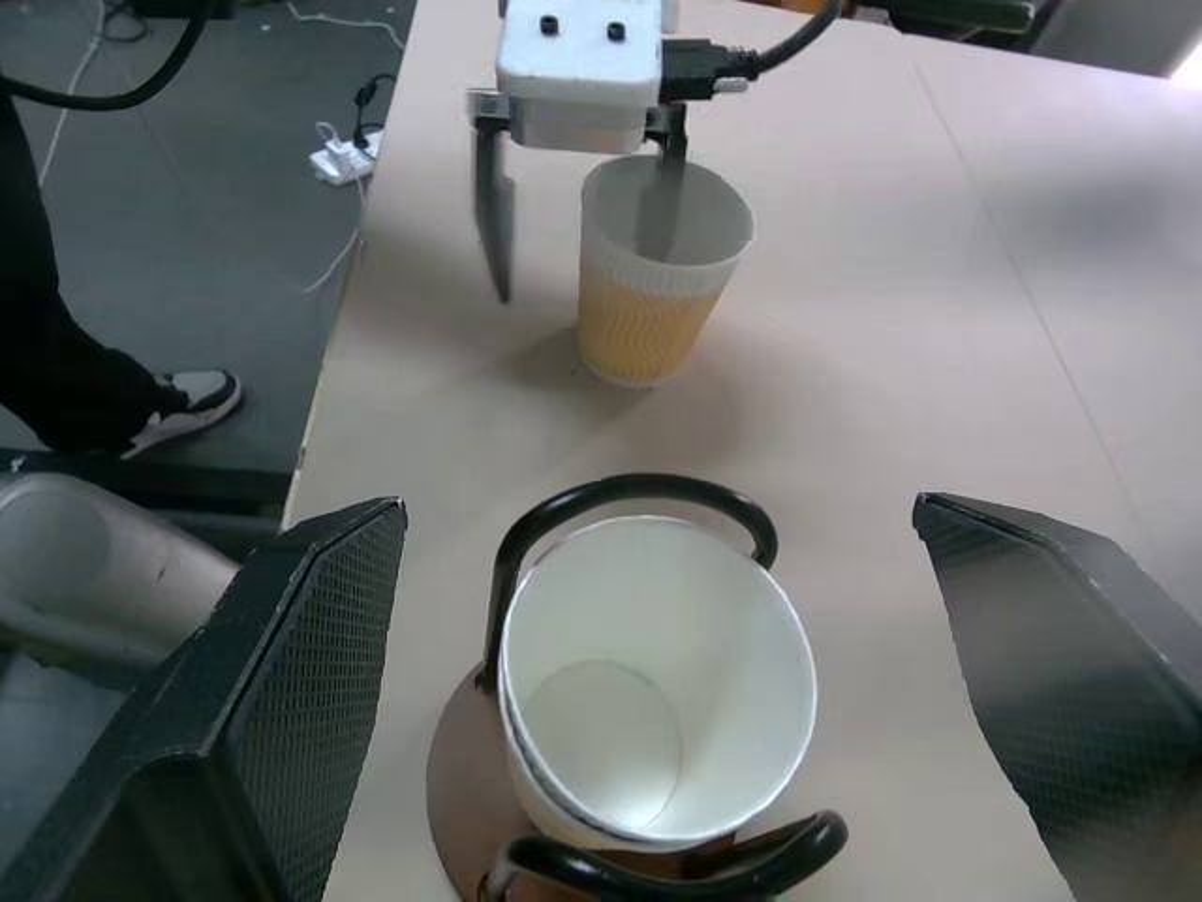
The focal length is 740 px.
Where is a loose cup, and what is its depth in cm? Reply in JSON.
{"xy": [648, 273], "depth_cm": 28.5}
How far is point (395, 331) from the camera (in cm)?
34.7
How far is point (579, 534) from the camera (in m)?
0.18
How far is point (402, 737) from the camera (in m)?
0.24
